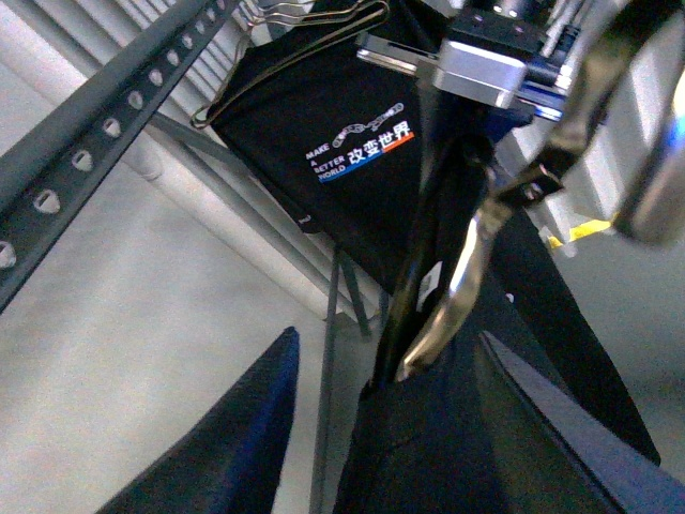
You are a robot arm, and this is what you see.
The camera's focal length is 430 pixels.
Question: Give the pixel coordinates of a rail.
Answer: x=96, y=139

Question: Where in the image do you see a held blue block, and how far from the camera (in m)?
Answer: not in this picture

